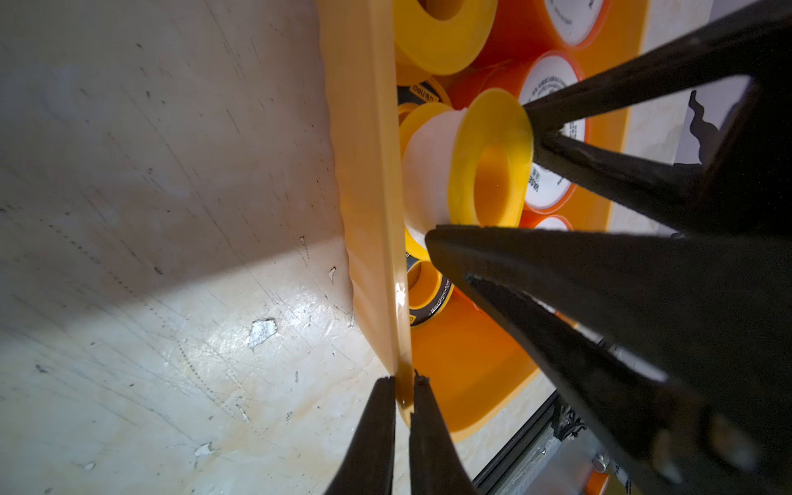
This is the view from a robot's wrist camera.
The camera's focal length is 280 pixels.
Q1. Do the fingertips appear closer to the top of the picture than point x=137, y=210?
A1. No.

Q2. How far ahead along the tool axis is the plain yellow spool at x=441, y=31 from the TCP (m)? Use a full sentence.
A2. Moving straight along its axis, the tool tip reaches the level of the plain yellow spool at x=441, y=31 after 0.050 m.

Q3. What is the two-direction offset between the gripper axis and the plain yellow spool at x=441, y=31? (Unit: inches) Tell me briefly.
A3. Move 0.6 in to the right and 4.1 in up.

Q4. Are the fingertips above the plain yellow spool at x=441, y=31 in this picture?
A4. No.

